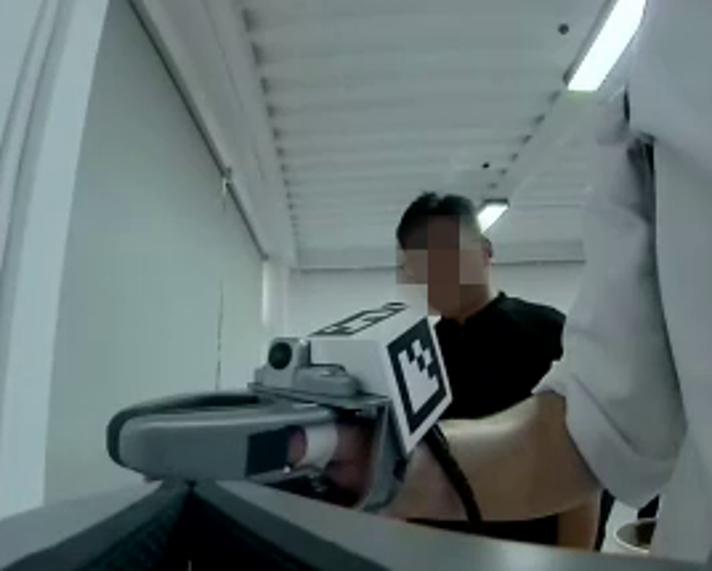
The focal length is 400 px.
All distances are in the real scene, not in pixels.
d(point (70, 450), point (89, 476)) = 13.8 centimetres
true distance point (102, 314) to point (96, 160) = 49.9 centimetres
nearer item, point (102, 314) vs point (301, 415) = point (301, 415)
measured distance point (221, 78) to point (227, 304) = 146.4 centimetres
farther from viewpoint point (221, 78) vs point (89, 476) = point (221, 78)
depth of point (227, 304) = 266.1 centimetres
